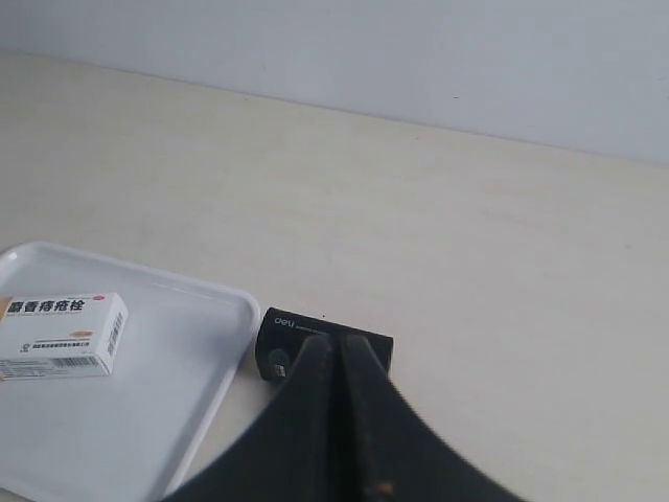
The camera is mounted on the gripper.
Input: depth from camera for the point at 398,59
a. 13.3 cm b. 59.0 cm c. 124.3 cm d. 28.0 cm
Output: b
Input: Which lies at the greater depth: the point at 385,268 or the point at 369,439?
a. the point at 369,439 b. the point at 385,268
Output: b
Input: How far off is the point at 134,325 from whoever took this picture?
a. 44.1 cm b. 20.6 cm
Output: a
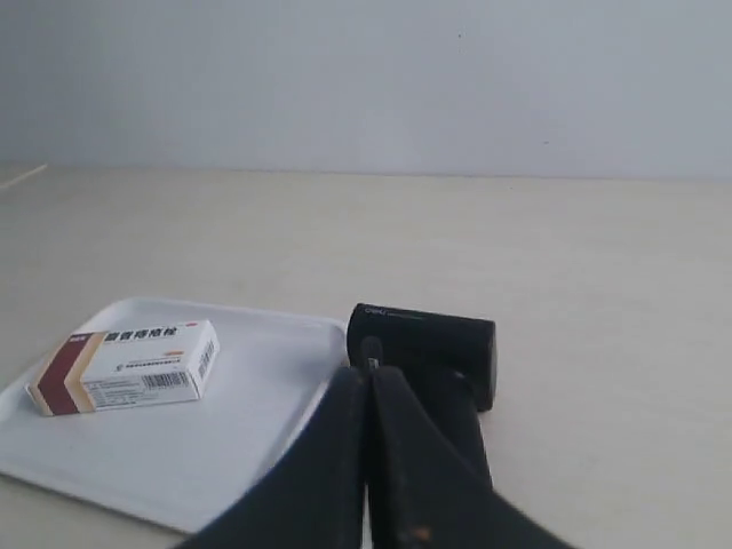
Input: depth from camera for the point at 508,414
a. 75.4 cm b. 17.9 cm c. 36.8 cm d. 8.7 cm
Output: c
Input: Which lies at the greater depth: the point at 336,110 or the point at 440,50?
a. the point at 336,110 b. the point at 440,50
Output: a
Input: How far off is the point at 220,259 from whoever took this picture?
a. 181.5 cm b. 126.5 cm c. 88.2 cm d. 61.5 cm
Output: d
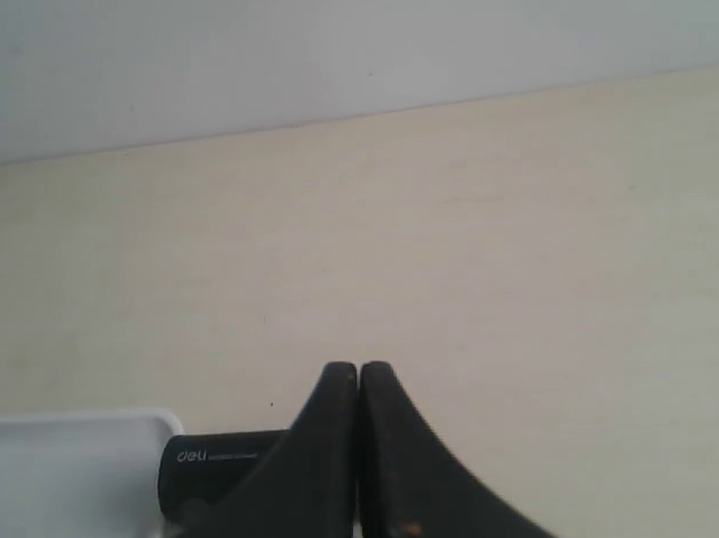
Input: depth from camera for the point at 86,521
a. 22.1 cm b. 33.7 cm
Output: b
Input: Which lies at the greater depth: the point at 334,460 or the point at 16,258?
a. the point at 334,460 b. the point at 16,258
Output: b
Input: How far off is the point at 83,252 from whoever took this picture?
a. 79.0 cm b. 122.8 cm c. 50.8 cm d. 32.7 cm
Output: c
